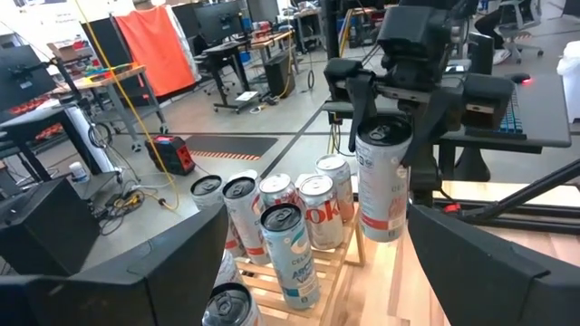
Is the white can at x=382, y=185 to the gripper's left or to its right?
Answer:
Right.
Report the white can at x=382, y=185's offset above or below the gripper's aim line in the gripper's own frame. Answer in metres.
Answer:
Down 0.070 metres.
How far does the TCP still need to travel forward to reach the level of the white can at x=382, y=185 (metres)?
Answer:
Approx. 0.188 metres.
